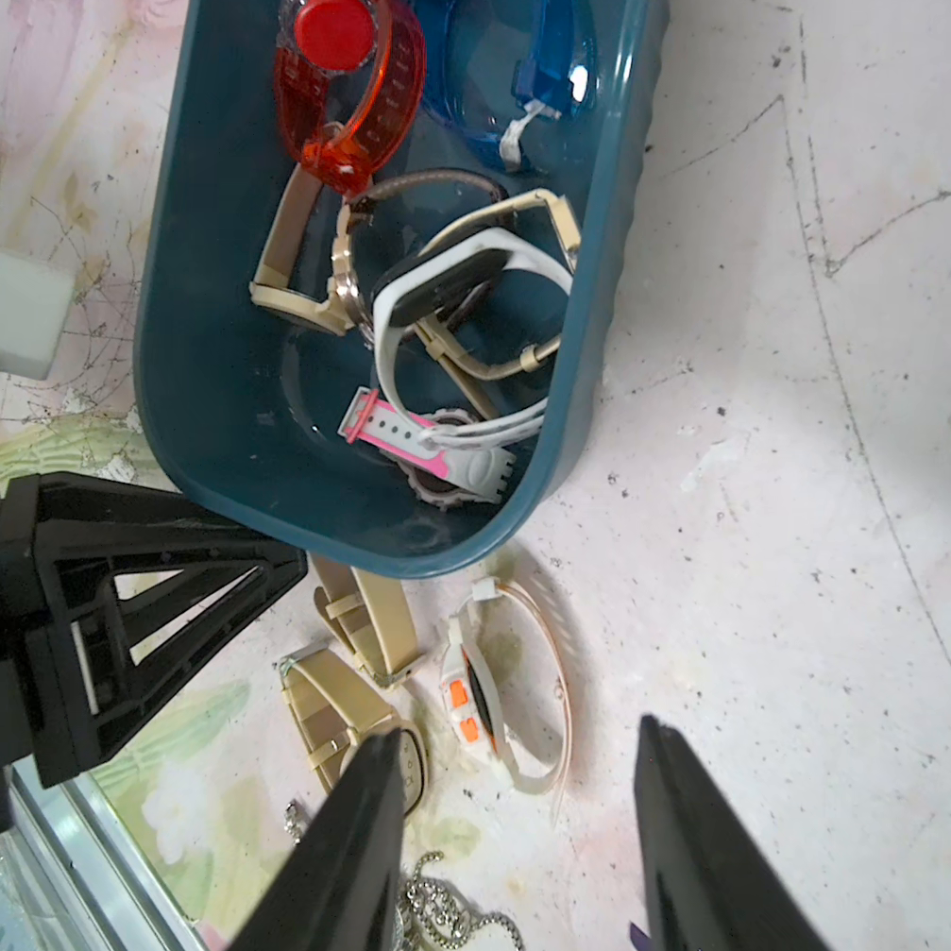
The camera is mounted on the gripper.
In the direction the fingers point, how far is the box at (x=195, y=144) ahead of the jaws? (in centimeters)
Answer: 17.9 centimeters.
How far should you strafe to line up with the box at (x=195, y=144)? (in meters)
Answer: Left 0.116 meters.
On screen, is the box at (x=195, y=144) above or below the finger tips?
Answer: Above.
